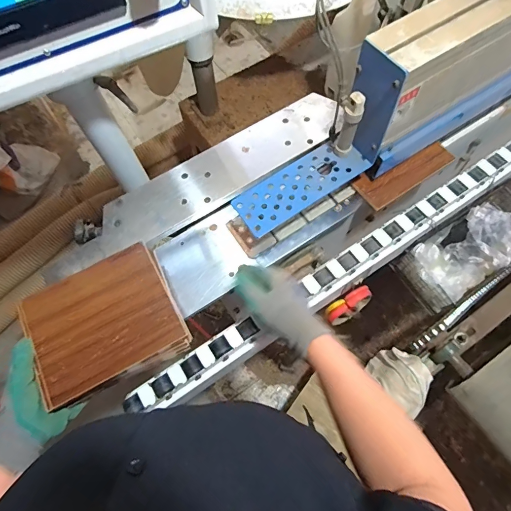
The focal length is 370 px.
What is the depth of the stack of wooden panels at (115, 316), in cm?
50.9
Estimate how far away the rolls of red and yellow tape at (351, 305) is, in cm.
73.0
